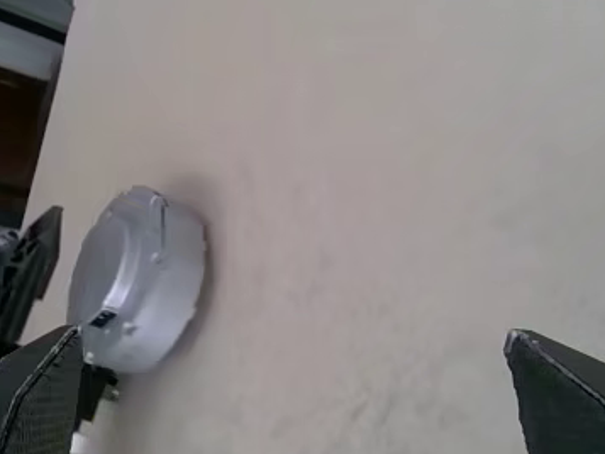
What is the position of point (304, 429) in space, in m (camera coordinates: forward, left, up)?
(0.236, 0.000, -0.072)

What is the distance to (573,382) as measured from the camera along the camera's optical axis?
3.45 inches

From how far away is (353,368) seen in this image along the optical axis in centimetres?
22.4

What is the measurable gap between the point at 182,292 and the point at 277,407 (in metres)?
0.09

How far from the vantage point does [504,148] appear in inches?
7.51

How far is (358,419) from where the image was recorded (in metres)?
0.22

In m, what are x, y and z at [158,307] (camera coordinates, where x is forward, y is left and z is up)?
(0.309, 0.068, -0.038)

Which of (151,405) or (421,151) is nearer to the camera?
(421,151)

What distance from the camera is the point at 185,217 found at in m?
0.33

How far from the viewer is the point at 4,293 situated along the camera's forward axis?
351mm

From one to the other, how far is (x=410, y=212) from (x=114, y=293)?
0.515ft

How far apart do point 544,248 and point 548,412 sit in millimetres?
87

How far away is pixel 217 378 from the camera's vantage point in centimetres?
28.8

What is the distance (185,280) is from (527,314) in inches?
7.03

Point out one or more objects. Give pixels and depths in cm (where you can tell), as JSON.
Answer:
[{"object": "round grey metal motor housing", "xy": [134, 280], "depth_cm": 30.7}, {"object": "cream tabletop", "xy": [448, 149]}]

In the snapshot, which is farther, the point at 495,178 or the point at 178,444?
the point at 178,444

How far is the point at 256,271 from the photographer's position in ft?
0.93

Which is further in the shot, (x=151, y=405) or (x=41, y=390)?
(x=151, y=405)
